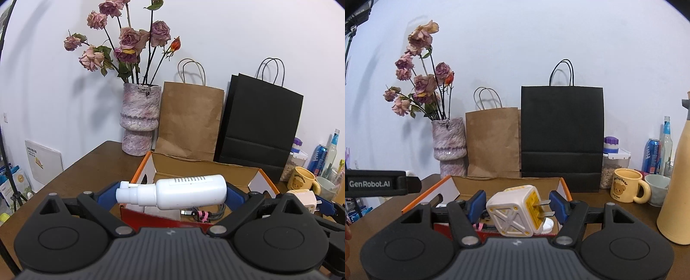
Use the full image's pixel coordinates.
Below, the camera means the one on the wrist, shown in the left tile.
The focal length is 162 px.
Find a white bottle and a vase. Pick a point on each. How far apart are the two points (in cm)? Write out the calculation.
White bottle: pixel (172, 192), depth ≈ 12.4 cm
Vase: pixel (140, 120), depth ≈ 48.2 cm
Difference in the image plane ≈ 14.5 cm
Depth difference = 48.2 − 12.4 = 35.8 cm
Total distance = √(difference in the image plane² + depth difference²) = √(14.5² + 35.8²) = 38.6 cm
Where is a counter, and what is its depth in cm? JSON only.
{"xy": [90, 164], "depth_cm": 43.9}
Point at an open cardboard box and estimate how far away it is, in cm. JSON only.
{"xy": [254, 172], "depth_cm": 42.1}
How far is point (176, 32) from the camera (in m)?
0.477
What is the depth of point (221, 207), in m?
0.335
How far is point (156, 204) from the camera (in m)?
0.127
